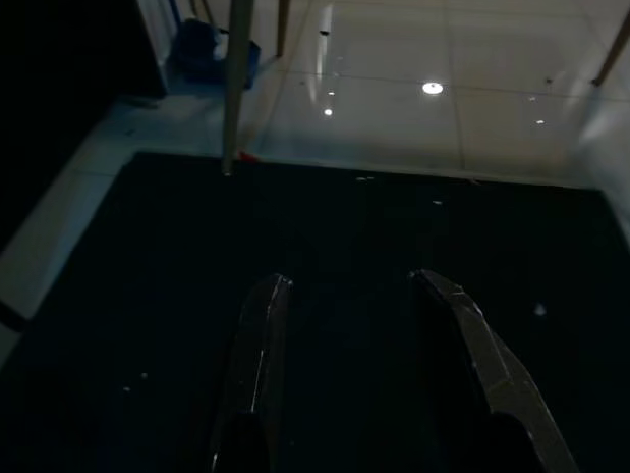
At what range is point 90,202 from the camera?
3.413ft

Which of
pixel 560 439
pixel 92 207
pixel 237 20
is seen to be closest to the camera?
pixel 560 439

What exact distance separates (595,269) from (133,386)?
0.987 metres

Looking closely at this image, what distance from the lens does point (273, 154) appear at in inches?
45.07

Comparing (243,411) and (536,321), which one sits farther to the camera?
(536,321)

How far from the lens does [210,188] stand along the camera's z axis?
41.78 inches

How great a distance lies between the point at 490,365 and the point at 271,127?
1.201 m

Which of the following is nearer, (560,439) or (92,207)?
(560,439)

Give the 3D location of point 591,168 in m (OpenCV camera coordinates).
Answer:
(0.743, -0.182, 1.108)

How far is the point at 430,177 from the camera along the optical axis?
107.9 centimetres

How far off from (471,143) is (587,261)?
0.434 metres

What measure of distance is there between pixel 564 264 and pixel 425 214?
32.2 cm

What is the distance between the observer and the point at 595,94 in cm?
130.5

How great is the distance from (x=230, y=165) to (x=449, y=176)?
565 mm

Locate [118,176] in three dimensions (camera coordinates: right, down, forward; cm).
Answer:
(-50.5, -15.4, 108.6)

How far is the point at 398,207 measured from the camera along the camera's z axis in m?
1.015

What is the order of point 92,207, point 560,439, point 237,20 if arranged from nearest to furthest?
point 560,439 < point 237,20 < point 92,207

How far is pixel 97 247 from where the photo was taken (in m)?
0.956

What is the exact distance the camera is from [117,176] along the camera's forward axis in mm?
1087

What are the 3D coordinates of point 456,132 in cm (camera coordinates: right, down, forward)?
(40.9, -30.2, 120.1)

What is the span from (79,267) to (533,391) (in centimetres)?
102.0

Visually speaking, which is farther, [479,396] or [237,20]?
[237,20]

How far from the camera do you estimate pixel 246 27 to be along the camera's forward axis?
2.726 ft
